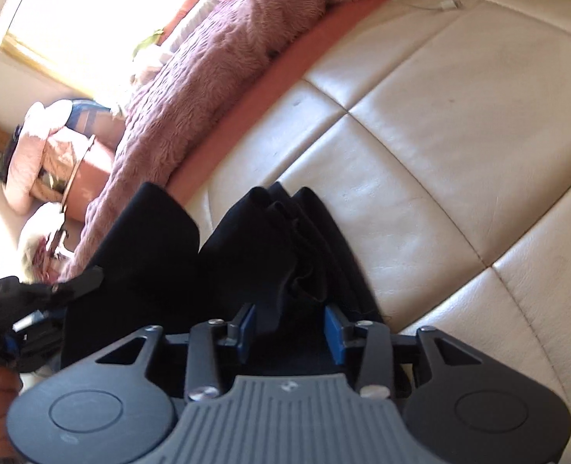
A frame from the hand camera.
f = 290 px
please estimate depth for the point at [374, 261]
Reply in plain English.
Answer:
0.159 metres from the camera.
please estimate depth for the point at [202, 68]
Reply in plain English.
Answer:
0.379 metres from the camera.
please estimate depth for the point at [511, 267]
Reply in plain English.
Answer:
0.103 metres from the camera.
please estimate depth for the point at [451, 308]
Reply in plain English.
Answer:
0.119 metres from the camera.
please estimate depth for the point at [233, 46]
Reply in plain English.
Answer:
0.363 metres from the camera.
